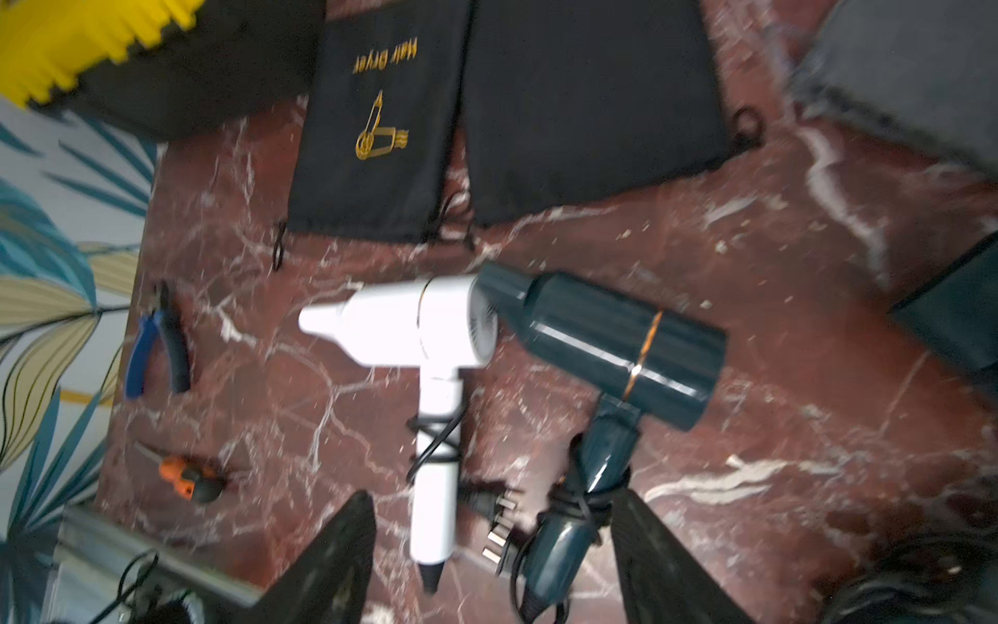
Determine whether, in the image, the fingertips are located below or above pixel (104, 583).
In the image, the fingertips are above pixel (104, 583).

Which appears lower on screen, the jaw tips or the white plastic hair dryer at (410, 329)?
The jaw tips are lower in the photo.

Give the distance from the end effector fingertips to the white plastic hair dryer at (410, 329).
It measures 0.182 m.

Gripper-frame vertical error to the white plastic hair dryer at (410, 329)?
Move the gripper 0.044 m down.

